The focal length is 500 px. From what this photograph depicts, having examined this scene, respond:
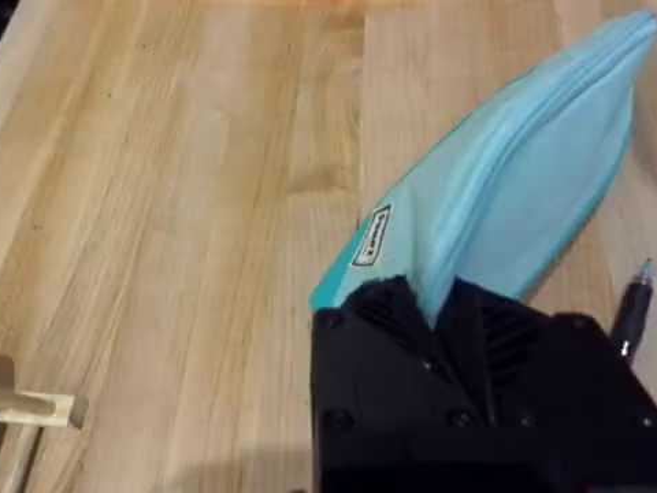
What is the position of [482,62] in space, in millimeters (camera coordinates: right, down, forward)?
(107, -128, 354)

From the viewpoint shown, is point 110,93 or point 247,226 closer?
point 247,226

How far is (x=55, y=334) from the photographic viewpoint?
287 millimetres

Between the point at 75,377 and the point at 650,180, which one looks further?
the point at 650,180

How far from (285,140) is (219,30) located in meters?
0.129

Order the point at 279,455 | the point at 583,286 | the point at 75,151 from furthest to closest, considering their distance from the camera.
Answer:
the point at 75,151 > the point at 583,286 > the point at 279,455

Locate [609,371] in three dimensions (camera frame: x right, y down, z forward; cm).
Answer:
(6.4, 2.9, 11.6)

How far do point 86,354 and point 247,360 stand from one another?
0.095m

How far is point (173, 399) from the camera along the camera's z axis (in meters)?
0.264

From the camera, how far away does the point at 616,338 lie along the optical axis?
25.3 centimetres

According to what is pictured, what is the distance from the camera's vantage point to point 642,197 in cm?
29.5

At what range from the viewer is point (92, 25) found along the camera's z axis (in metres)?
0.415

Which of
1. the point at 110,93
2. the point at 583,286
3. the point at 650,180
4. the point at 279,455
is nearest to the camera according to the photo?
the point at 279,455

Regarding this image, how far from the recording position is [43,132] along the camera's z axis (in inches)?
14.31

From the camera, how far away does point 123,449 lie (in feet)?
0.833

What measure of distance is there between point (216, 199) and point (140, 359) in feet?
0.362

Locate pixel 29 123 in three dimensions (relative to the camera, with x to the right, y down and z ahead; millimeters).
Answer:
(-227, -93, 369)

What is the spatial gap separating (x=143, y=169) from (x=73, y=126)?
7.6 centimetres

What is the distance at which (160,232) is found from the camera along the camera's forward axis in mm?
314

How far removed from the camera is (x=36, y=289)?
0.991 feet

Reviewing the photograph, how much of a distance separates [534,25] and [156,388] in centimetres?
35.1

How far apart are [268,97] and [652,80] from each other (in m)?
0.252

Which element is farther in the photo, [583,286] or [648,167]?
[648,167]
